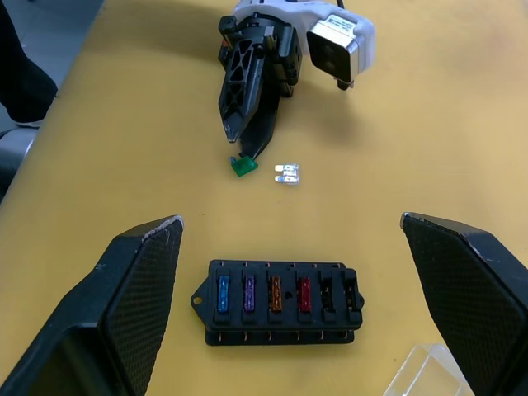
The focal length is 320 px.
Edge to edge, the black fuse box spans 4.8 centimetres.
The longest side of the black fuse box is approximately 10.4 centimetres.
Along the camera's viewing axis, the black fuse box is 18.6 centimetres out.
